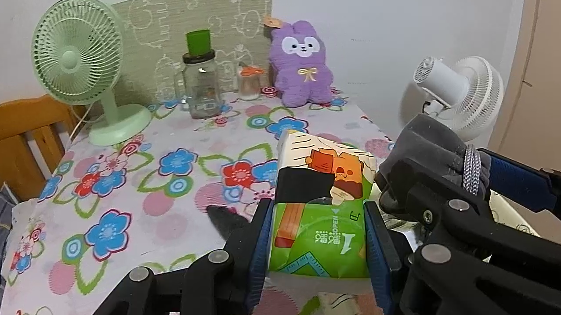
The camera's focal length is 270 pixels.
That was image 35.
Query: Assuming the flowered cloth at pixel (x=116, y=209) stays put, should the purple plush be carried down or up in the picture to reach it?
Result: Down.
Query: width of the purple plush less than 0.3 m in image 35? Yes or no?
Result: Yes.
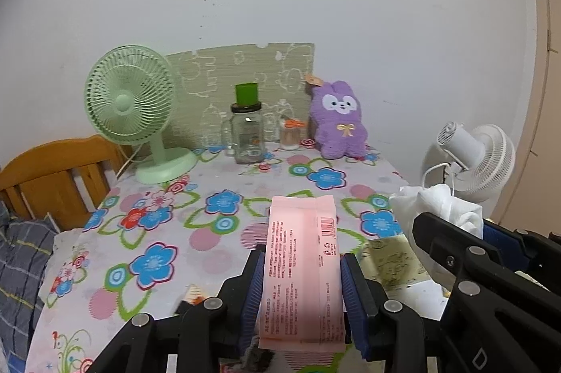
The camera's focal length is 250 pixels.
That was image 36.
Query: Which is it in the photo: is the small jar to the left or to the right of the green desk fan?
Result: Right.
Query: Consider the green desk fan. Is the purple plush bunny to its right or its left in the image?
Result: Right.
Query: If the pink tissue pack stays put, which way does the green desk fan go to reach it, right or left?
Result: Right.
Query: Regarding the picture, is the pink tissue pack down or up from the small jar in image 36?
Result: Down.
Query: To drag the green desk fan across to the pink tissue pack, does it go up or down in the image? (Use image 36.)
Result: Down.
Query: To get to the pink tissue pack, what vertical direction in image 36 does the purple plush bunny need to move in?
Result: Down.
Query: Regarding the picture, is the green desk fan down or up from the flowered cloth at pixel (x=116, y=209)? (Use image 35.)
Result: Up.
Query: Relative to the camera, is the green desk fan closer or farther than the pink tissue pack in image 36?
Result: Farther.
